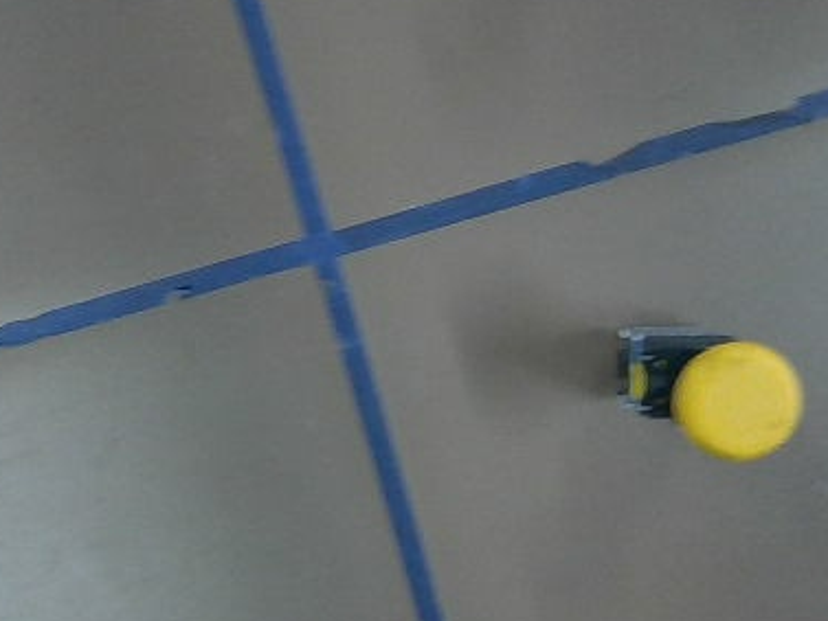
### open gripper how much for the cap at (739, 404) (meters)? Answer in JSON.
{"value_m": 0.040}

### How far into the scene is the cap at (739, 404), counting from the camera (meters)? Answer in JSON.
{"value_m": 0.322}

